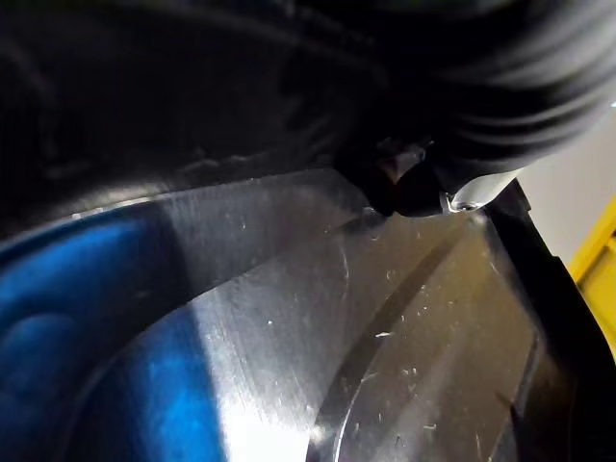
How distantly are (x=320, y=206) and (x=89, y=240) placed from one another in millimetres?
64

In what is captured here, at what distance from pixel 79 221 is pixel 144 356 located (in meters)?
0.03

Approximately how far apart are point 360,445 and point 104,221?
9.0cm

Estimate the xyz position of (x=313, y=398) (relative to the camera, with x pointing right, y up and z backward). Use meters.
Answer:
(0.000, -0.043, -0.080)

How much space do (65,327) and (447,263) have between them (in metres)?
0.14

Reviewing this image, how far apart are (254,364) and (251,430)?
0.01 metres

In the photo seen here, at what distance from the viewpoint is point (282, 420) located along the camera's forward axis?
0.07 m

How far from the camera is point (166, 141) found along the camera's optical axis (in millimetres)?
65

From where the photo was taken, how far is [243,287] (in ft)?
0.26

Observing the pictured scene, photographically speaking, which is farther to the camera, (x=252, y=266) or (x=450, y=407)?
(x=450, y=407)

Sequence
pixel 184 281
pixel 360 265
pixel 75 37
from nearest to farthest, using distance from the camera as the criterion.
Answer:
1. pixel 75 37
2. pixel 184 281
3. pixel 360 265

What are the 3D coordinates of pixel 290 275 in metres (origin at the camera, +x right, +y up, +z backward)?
(-0.007, -0.010, -0.087)

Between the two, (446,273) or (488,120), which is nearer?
(488,120)

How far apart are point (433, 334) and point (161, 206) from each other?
10.8cm

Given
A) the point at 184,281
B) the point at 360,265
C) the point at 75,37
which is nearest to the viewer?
the point at 75,37

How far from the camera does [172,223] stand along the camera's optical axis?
2.88 inches

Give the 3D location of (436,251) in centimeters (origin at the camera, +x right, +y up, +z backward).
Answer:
(5.7, -0.5, -13.6)

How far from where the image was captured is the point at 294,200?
0.10m

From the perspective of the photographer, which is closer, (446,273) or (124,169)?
(124,169)

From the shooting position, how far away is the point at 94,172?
6.2 centimetres

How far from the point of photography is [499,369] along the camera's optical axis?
0.14 meters

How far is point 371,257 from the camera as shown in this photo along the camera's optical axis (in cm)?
10.9

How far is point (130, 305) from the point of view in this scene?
2.52 inches
